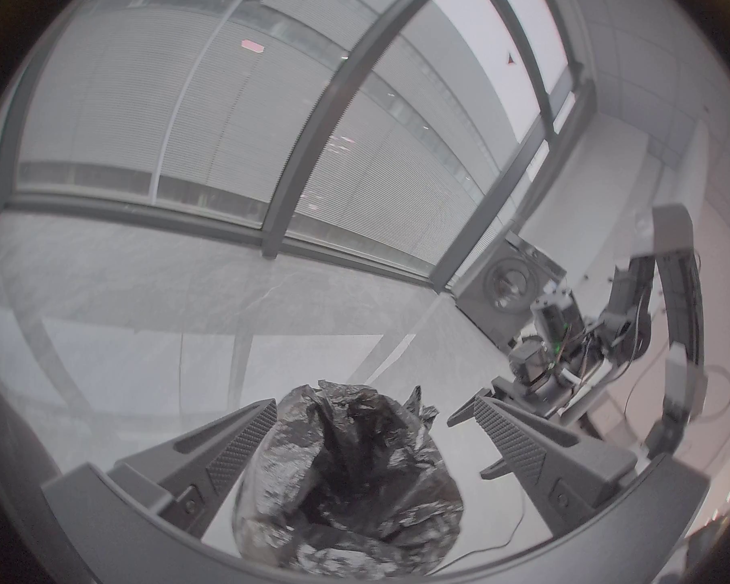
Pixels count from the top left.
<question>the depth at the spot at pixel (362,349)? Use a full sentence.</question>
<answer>In this image, the depth of the spot at pixel (362,349) is roughly 695 mm.</answer>
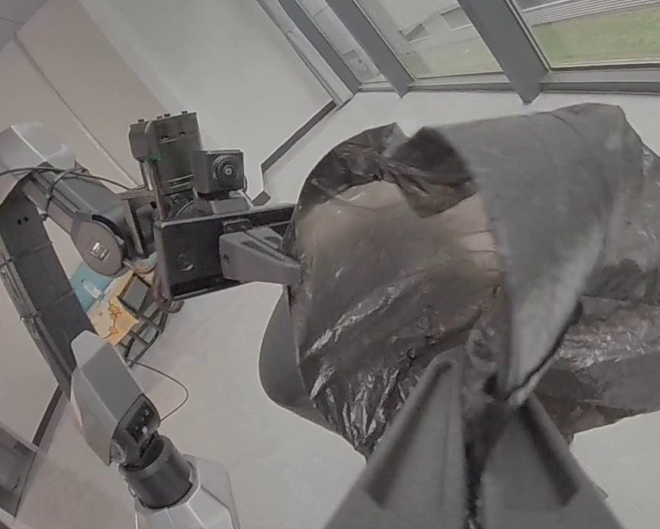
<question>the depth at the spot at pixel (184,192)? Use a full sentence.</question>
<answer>In this image, the depth of the spot at pixel (184,192) is roughly 331 mm.</answer>
